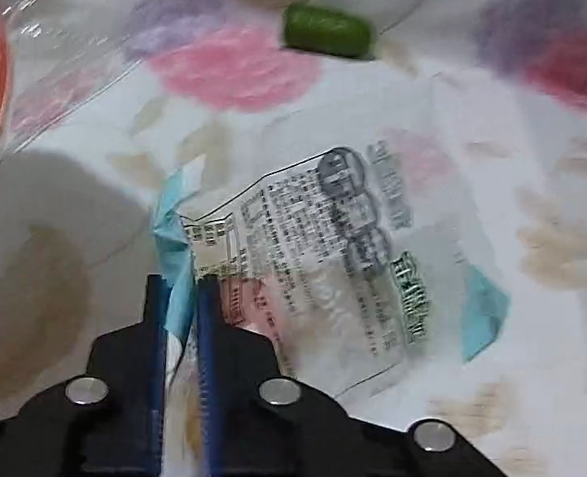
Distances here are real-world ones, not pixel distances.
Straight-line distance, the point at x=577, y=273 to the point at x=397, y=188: 0.097 m.
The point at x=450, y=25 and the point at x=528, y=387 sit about 0.241 m from each other.
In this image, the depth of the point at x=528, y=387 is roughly 0.168 m.
